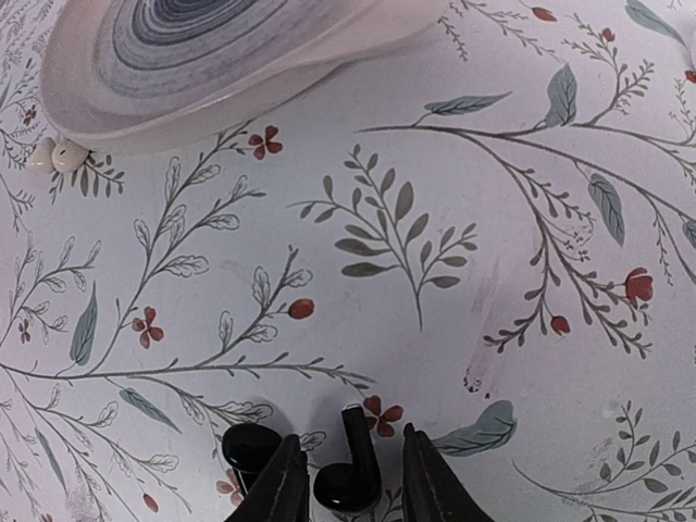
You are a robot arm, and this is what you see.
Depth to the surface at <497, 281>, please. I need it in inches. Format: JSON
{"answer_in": 3.9}
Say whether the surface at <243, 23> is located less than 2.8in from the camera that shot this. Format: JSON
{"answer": false}
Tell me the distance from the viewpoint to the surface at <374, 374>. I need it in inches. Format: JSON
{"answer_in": 3.9}
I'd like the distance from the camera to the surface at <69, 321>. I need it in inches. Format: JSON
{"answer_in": 4.8}
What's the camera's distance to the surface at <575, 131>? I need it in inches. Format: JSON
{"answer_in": 3.9}
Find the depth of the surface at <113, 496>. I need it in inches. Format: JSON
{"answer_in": 4.3}
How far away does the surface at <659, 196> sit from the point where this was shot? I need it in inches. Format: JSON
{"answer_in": 3.6}
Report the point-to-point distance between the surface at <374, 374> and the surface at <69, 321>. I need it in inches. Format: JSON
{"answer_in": 5.0}
